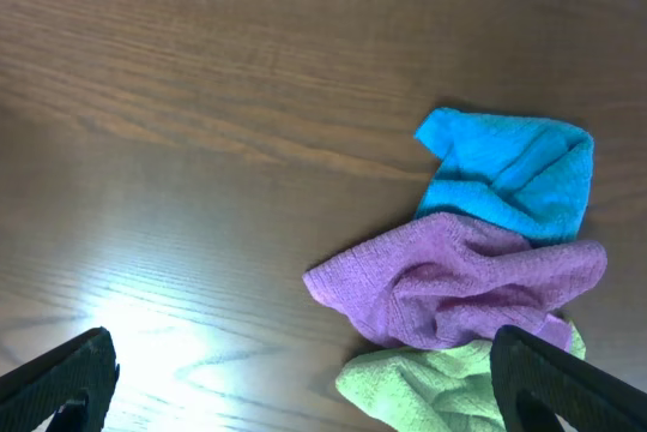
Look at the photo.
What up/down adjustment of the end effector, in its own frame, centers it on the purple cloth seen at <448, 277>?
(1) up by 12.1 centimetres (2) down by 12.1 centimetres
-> 2
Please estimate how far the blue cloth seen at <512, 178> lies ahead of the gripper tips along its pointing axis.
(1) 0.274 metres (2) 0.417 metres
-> 1
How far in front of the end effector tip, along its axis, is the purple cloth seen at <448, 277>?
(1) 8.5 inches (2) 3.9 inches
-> 1
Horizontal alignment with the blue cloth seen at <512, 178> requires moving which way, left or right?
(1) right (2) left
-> 1
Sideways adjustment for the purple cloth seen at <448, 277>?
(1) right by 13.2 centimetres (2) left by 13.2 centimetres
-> 1
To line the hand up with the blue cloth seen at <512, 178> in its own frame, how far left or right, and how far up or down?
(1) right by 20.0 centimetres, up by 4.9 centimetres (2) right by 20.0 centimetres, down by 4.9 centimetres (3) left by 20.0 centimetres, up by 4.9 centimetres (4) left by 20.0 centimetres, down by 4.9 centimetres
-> 2
